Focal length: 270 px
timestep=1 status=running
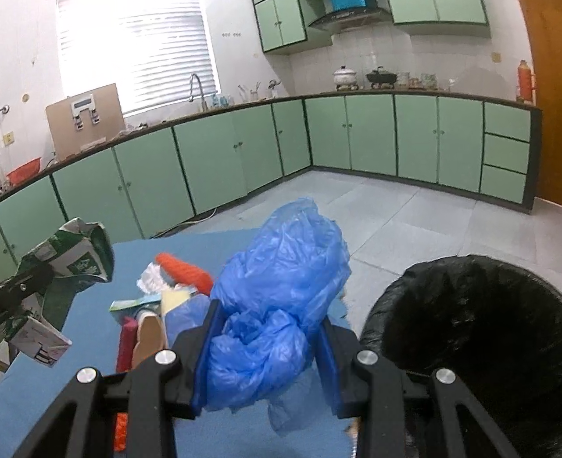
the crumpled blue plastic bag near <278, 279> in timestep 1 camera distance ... 0.109 meters
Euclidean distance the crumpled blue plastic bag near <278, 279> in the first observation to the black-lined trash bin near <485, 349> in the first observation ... 0.427 meters
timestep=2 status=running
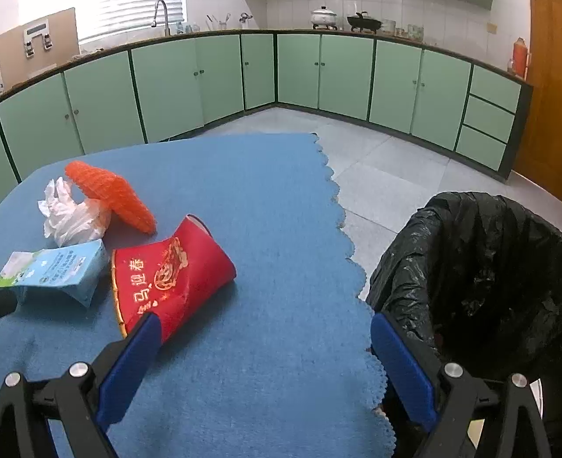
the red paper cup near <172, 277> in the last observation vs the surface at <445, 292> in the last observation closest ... The red paper cup near <172, 277> in the last observation
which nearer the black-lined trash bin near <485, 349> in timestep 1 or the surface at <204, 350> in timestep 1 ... The surface at <204, 350> in timestep 1
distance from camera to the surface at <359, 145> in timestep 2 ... 1.658 meters
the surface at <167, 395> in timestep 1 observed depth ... 0.058 meters
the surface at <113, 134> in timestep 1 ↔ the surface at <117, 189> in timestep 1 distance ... 0.424 meters
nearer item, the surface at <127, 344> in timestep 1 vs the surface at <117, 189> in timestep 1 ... The surface at <127, 344> in timestep 1
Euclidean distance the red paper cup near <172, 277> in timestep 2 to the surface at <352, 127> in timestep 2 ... 2.075 meters
